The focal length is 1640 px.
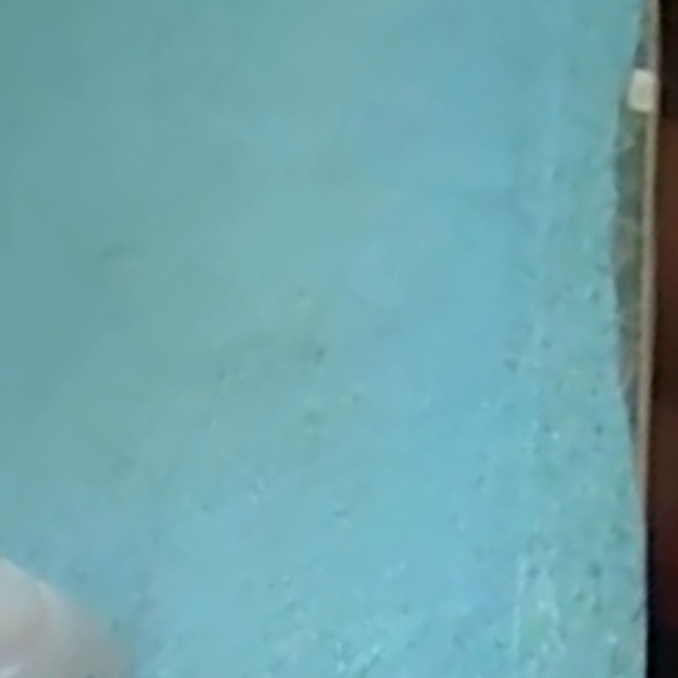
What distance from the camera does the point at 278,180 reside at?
45.0 cm

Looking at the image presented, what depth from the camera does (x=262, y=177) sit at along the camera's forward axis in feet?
1.478

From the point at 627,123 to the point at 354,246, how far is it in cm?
8.5

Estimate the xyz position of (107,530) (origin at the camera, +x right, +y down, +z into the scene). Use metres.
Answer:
(-0.055, 0.045, 0.388)

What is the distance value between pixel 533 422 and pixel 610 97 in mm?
110

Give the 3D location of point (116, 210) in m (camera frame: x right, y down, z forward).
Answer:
(-0.061, -0.035, 0.445)

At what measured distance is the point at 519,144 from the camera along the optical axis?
45.2cm

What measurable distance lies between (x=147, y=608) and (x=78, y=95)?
17.1cm

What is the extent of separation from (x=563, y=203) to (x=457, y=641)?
128mm

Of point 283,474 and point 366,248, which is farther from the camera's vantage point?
point 366,248

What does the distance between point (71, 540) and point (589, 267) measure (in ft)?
0.487

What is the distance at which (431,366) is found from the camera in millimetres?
411

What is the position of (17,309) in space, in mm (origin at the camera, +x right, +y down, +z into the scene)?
(-84, -8, 428)

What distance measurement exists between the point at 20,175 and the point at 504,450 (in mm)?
160

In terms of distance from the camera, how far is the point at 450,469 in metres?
0.395

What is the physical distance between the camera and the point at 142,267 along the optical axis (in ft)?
1.417

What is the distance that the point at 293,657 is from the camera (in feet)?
1.213

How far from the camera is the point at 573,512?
387 millimetres

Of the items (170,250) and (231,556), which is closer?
(231,556)

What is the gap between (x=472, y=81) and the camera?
1.543ft

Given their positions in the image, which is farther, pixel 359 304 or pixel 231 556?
pixel 359 304
